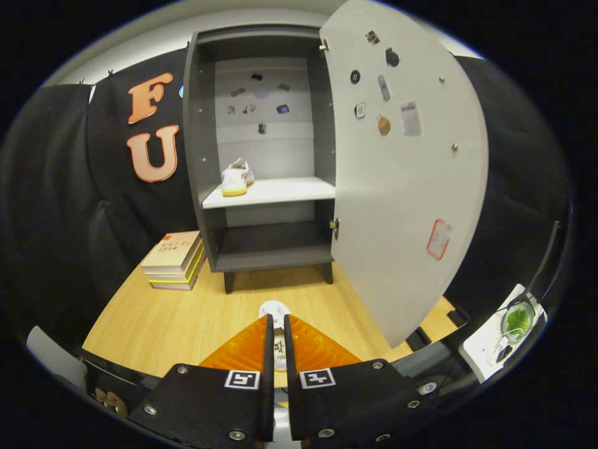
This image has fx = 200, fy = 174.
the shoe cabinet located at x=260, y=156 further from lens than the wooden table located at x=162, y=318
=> Yes
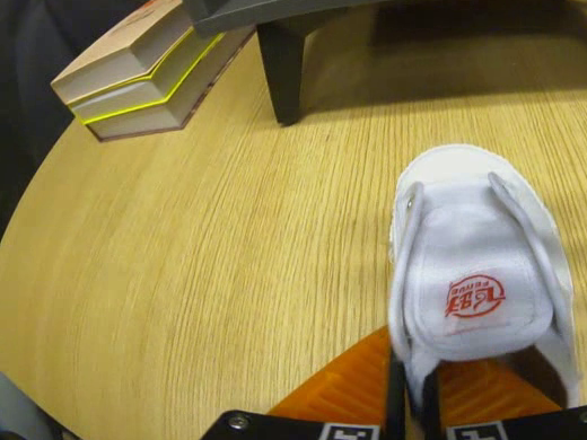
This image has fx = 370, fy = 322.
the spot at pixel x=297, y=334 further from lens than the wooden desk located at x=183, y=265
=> No
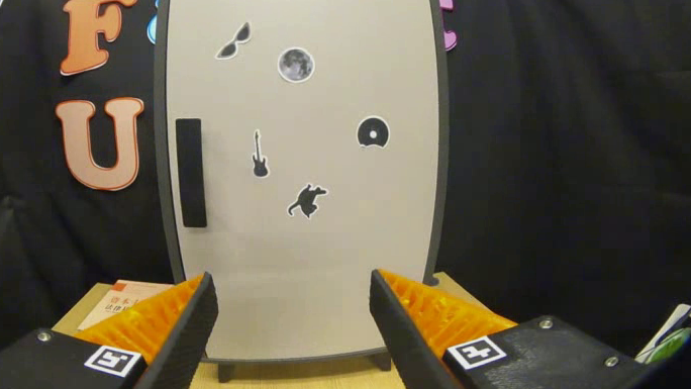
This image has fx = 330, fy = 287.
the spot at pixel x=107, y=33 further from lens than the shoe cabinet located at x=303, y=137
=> Yes
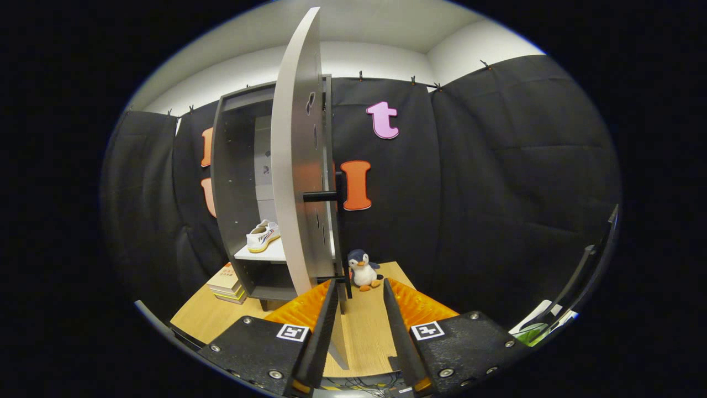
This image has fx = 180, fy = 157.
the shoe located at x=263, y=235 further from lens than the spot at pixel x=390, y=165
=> No
